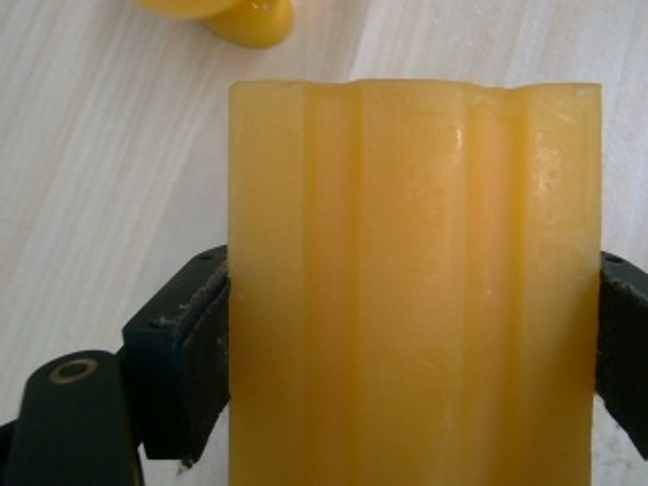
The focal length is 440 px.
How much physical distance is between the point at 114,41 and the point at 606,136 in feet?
0.678

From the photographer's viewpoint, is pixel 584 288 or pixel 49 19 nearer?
pixel 584 288

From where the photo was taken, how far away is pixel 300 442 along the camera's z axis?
0.081 m

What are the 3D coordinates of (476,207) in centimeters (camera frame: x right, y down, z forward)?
(2.6, -0.6, 7.3)

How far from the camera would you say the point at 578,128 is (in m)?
0.071

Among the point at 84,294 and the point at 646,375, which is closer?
the point at 646,375

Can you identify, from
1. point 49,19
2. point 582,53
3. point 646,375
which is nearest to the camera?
point 646,375

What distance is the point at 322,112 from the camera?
7.5 centimetres

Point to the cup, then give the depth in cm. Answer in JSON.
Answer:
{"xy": [418, 294], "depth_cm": 7.3}

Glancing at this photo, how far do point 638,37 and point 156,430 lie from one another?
20.1 centimetres

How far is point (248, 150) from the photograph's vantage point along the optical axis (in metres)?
0.078

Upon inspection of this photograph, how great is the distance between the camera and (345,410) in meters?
0.078

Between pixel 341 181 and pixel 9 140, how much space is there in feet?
0.626

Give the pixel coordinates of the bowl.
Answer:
(229, 17)

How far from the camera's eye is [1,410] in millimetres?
183

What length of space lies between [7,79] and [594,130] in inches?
9.32

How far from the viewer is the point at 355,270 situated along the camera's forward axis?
0.075 m

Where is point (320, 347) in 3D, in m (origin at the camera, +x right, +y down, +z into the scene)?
(0.000, 0.018, 0.078)

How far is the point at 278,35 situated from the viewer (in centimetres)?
18.1
